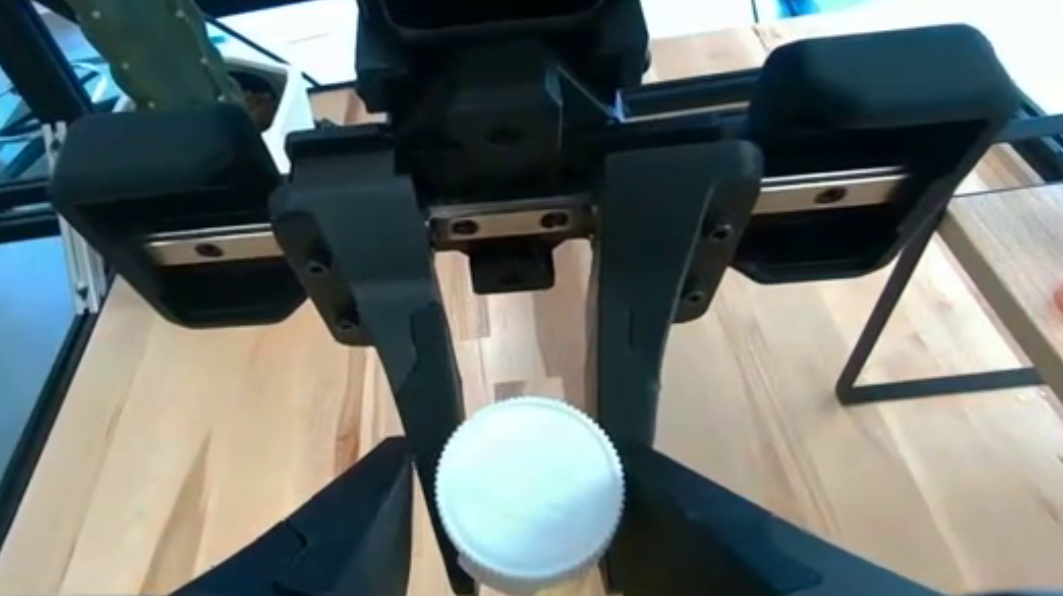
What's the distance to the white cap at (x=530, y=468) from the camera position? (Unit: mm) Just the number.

88

